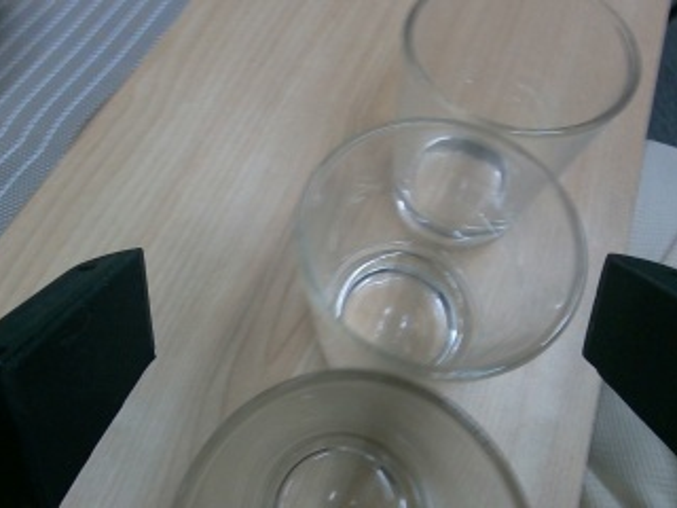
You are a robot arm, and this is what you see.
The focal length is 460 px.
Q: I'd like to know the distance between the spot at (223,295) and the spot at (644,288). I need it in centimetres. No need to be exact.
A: 16 centimetres
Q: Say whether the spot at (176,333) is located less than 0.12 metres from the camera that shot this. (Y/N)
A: N
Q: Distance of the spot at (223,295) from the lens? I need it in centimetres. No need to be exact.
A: 20 centimetres
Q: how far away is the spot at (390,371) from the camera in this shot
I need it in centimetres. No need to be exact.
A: 10 centimetres
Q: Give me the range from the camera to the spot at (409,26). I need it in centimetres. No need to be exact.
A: 15 centimetres
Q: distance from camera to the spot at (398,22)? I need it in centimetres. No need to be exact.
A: 27 centimetres
